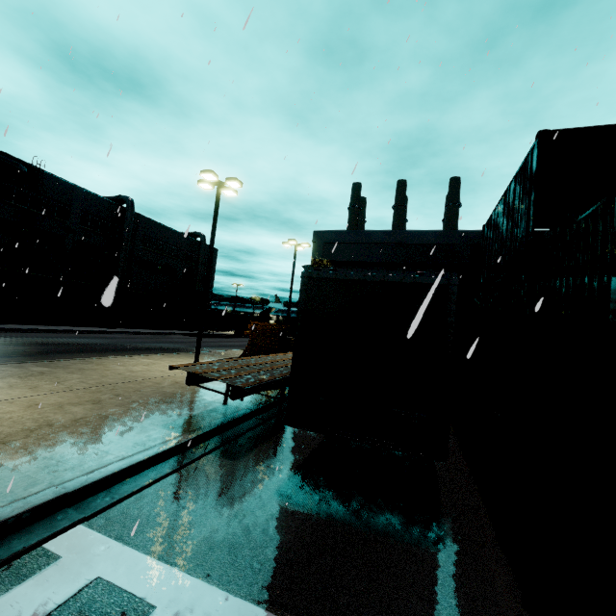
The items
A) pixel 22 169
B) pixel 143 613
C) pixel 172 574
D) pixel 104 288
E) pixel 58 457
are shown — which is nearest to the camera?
pixel 143 613

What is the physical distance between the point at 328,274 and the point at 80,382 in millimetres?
9995

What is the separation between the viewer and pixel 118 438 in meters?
6.39

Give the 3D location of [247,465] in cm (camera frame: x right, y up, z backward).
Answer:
(-125, -327, -640)

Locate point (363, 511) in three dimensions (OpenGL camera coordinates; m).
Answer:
(0.93, -3.44, -5.20)

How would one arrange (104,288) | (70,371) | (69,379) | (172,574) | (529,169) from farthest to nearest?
(104,288), (70,371), (69,379), (529,169), (172,574)

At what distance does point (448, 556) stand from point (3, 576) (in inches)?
210

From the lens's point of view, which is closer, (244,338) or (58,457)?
(58,457)

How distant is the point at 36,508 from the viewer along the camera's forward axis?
3.99 m

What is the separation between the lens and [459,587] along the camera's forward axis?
3.80 metres

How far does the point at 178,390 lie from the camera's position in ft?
35.8

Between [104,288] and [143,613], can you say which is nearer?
[143,613]

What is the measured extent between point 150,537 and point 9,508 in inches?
69.5

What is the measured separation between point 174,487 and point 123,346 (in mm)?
21154

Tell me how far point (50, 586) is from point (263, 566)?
2223mm

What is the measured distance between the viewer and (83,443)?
599 centimetres

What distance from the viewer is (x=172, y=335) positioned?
1577 inches

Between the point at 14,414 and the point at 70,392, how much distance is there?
2235mm

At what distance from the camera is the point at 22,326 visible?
2711 centimetres

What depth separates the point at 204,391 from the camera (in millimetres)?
11195

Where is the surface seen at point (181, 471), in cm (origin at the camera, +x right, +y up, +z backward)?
(-241, -311, -587)

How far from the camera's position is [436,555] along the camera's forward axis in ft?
14.2
